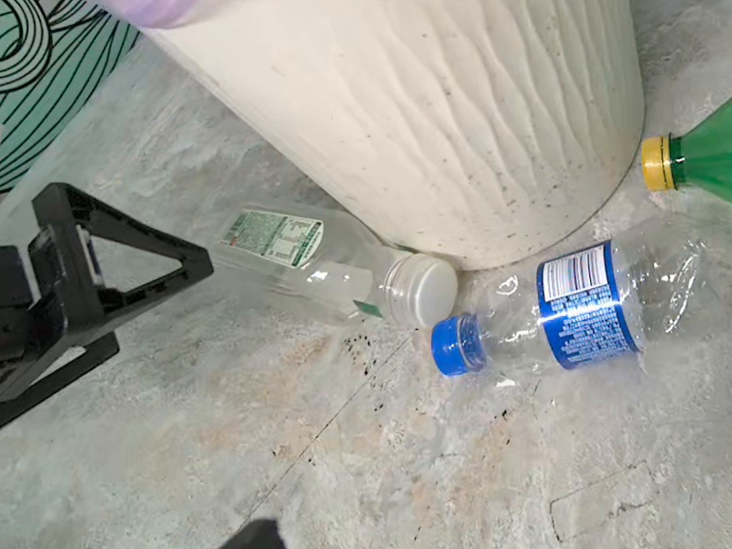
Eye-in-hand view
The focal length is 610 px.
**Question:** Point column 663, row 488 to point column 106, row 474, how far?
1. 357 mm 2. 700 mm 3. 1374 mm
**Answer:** 1

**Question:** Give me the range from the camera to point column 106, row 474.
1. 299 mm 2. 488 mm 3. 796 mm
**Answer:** 2

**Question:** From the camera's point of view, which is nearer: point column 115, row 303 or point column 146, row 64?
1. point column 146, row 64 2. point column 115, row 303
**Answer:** 2

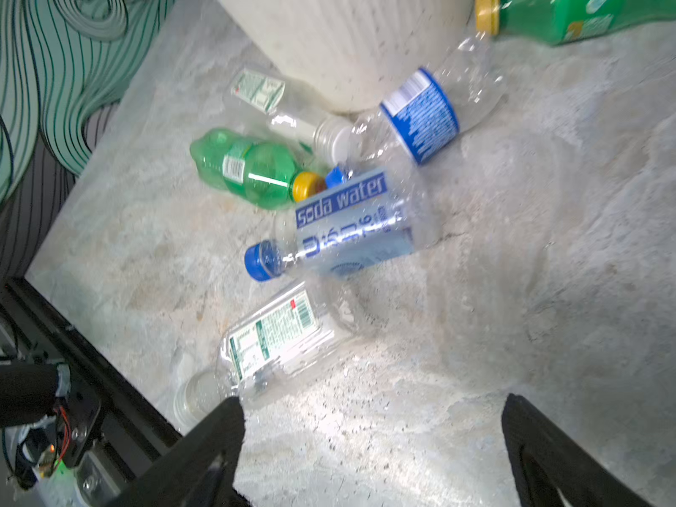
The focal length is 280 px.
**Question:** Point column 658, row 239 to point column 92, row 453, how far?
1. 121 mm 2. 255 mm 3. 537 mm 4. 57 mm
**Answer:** 3

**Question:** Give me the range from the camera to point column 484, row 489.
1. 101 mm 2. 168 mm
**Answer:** 2

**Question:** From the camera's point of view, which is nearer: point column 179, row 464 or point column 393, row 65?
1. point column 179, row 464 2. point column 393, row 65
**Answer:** 1

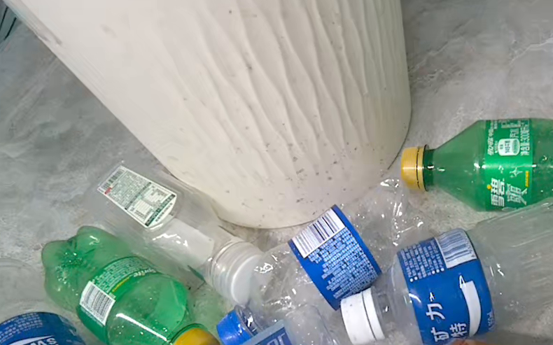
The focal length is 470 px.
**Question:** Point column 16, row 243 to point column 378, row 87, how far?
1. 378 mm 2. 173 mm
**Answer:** 1

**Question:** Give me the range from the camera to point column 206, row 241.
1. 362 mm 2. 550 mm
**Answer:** 1

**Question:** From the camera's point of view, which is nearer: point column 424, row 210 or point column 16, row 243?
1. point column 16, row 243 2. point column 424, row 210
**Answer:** 2

